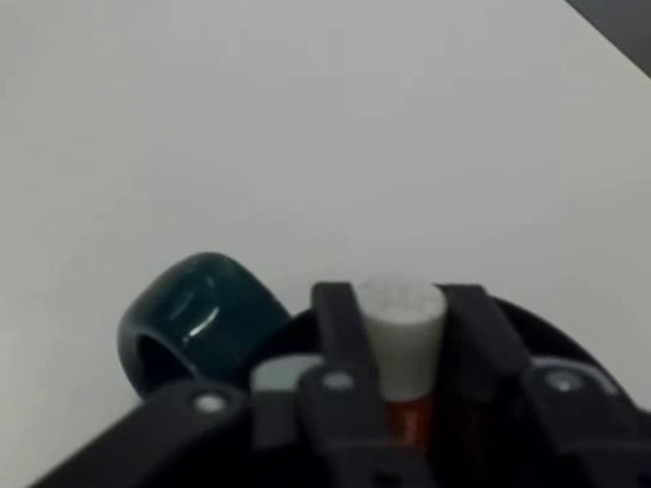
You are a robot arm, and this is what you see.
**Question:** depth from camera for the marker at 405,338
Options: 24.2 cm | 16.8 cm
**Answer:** 16.8 cm

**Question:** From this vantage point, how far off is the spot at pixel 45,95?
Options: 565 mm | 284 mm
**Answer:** 284 mm

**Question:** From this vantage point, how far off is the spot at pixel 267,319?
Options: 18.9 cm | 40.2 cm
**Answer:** 18.9 cm

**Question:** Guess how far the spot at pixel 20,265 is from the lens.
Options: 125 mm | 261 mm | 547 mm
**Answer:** 261 mm

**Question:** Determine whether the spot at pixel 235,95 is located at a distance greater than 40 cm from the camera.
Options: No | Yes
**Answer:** No

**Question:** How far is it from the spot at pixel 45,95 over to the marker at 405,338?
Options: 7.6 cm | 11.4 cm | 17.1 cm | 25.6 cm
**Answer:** 17.1 cm

